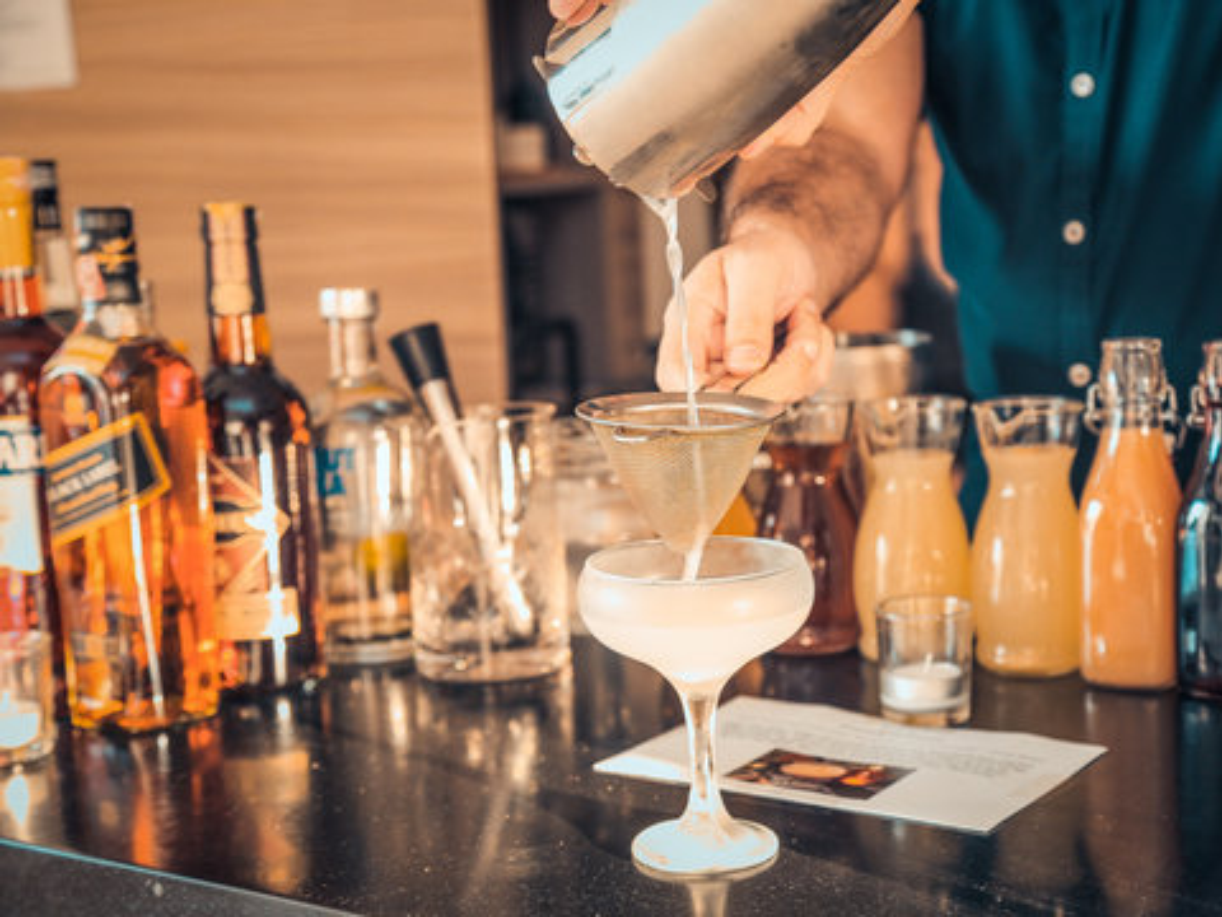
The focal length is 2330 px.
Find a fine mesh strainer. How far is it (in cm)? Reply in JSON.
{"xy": [681, 454], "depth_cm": 105.1}
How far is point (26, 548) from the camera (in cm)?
127.4
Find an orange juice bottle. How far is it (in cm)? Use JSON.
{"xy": [1129, 526], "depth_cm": 122.0}
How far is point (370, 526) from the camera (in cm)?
137.0
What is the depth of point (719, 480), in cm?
106.2
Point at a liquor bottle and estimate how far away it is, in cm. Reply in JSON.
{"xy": [128, 503], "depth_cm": 123.7}
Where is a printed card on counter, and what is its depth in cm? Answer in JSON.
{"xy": [866, 765], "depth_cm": 111.8}
